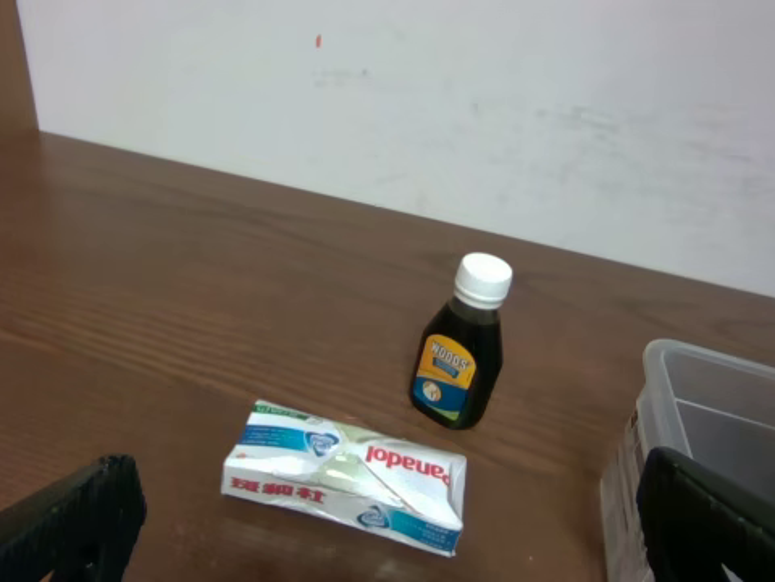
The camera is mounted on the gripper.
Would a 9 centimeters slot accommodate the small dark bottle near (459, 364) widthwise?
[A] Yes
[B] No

A

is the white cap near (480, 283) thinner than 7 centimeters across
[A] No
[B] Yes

B

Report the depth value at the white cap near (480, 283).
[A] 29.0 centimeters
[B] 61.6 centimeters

A

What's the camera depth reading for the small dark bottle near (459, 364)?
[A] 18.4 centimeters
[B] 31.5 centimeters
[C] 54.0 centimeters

B

